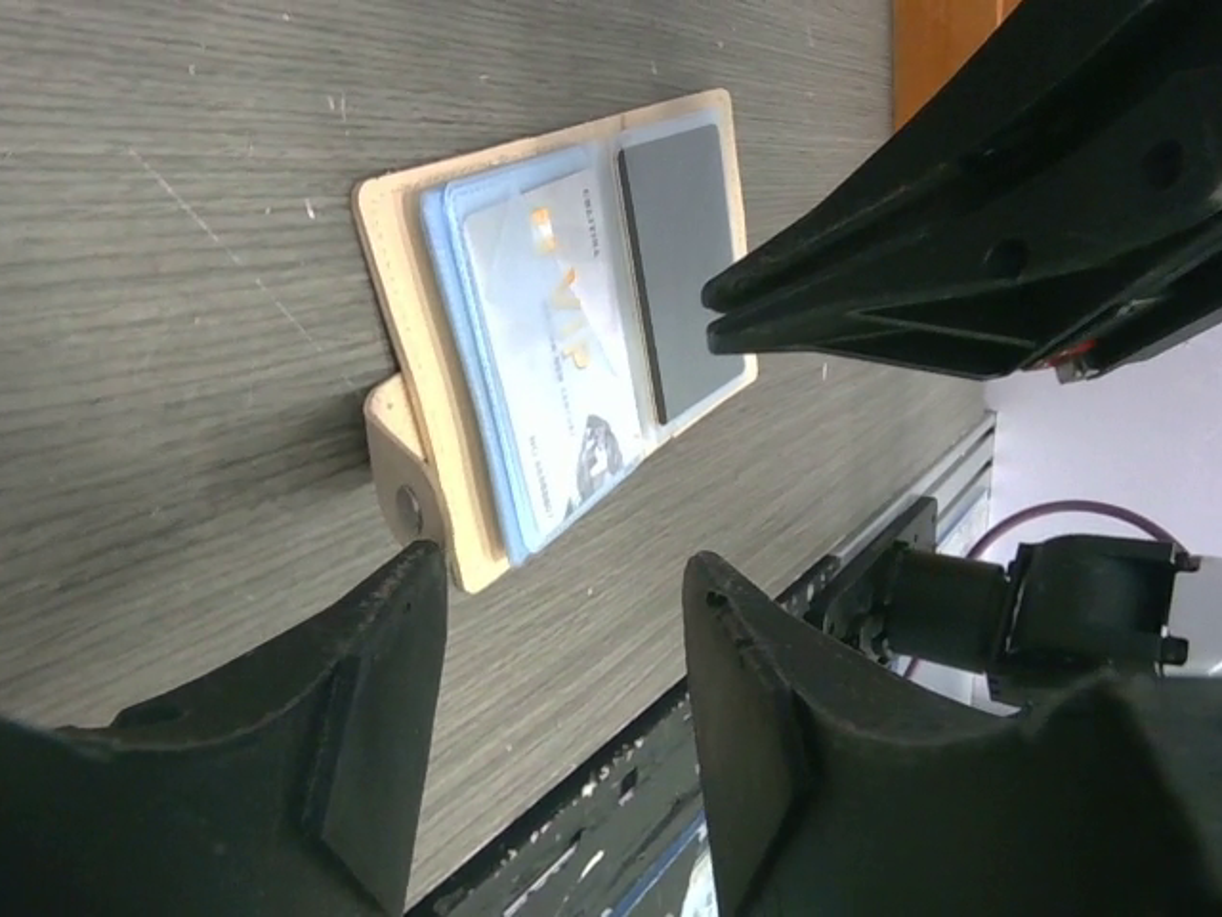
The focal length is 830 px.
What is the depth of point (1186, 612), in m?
0.372
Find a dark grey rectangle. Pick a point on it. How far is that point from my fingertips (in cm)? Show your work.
Where the fingertips would meet: at (560, 563), depth ≈ 14.9 cm
Dark grey rectangle: at (673, 172), depth ≈ 25.4 cm
Ahead = object depth − fingertip depth = 25.4 − 14.9 = 10.5 cm
Right of the fingertips ≈ 3.3 cm
Down from the fingertips ≈ -10.7 cm
Total distance = √(ahead² + right² + down²) = √(10.5² + 3.3² + (-10.7)²) = 15.4 cm
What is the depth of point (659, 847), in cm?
31.7
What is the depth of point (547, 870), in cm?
26.1
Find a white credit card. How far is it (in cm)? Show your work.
Location: (537, 239)
Opposite edges: (532, 191), (585, 505)
Apparent span = √((585 − 532)² + (505 − 191)²) = 318 px
True span ≈ 8.6 cm
Depth = focal length × true span / apparent span = 830 × 8.6 / 318 = 22.4 cm
